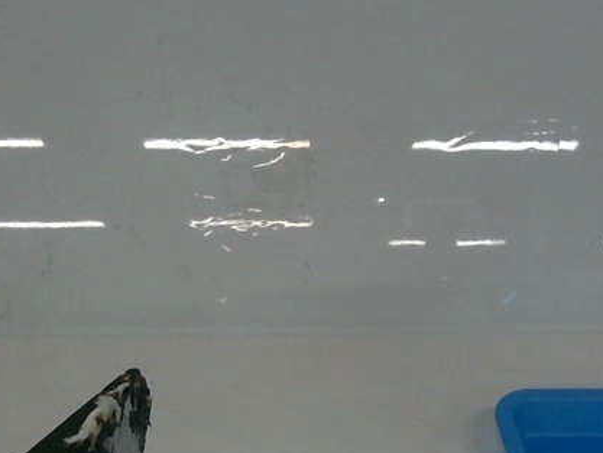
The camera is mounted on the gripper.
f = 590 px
How far is it from the spot at [324, 204] over to the spot at [213, 267]? I need it in mm.

133

What's the z-distance of the spot at [57, 193] from the camera? I need it in mm.

614

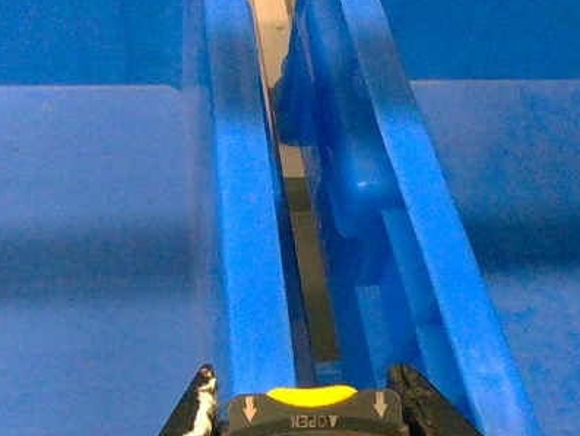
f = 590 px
How far is it from the spot at [567, 126] over to the spot at [216, 205]? I need it in mm.

352

What's the z-distance of the spot at [320, 53] from the camera? I need it in mm.

227

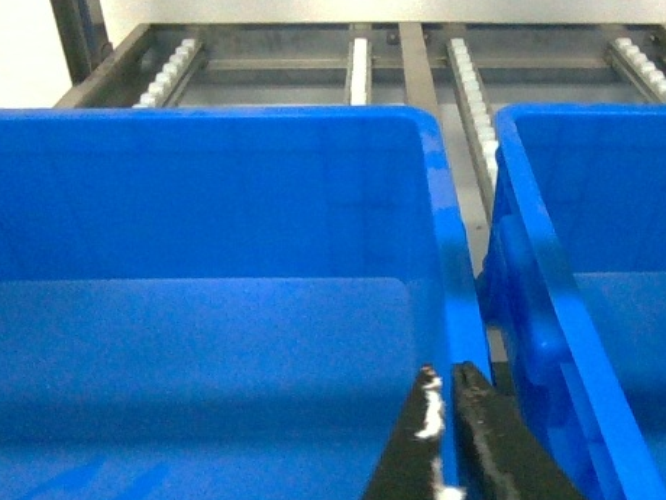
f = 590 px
How far is it from the spot at [23, 463] over to the spot at [252, 197]? I need it in mm.

238

What's the z-distance of the spot at [23, 463] from the camera? I need it in mm.

412

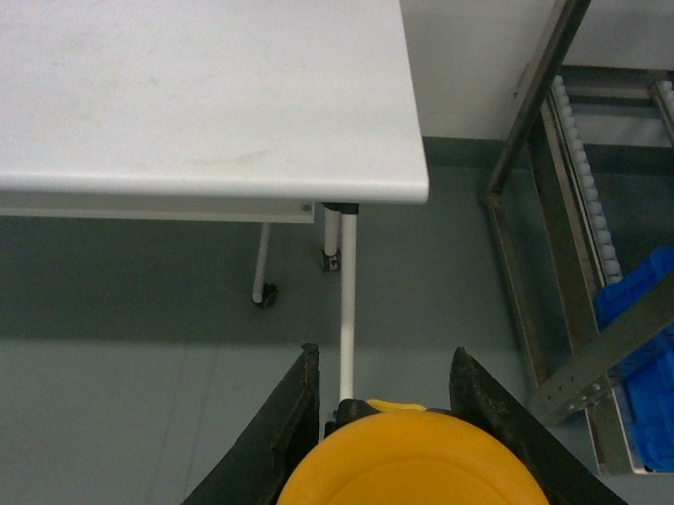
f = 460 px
How far is it from the blue bin at [657, 372] over to the yellow button at [414, 472]? I need it in mm.

802

What's the z-distance of the blue bin at [657, 372] from the camera? I need it in mm.

691

